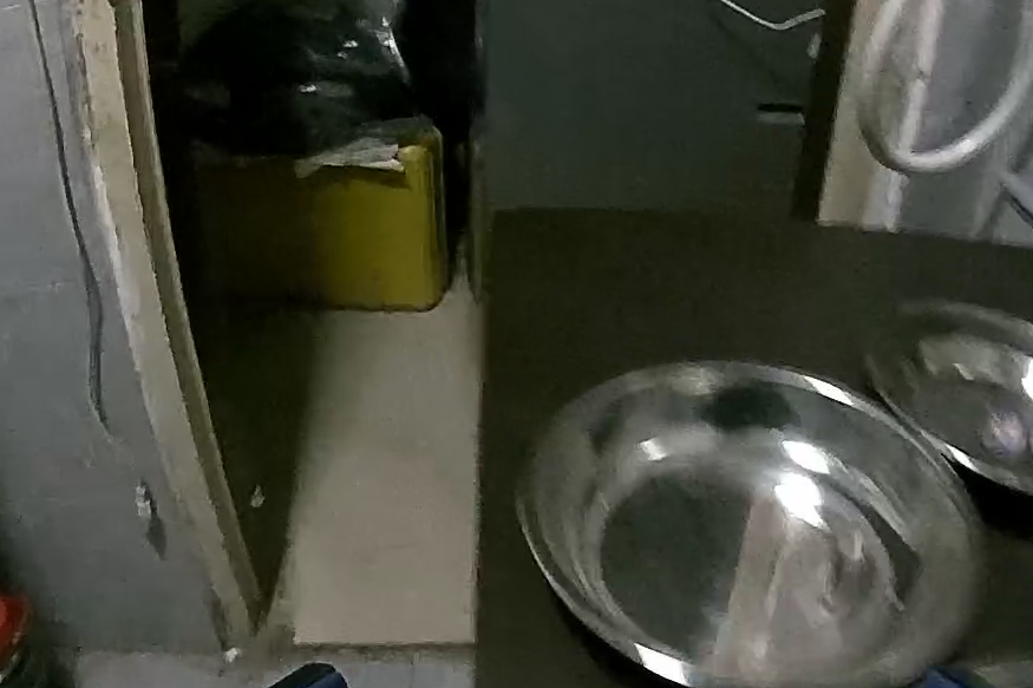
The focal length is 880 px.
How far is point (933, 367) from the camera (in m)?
0.433
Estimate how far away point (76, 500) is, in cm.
92.8
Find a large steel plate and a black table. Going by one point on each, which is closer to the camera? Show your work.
Large steel plate: pixel (750, 526), depth ≈ 34.1 cm
Black table: pixel (697, 284), depth ≈ 48.5 cm
Comparison: 34.1 < 48.5
Answer: large steel plate
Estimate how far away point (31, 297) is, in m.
0.751
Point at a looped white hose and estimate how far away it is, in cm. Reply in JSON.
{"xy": [884, 34], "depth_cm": 59.9}
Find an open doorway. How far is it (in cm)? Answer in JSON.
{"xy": [437, 1], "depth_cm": 152.2}
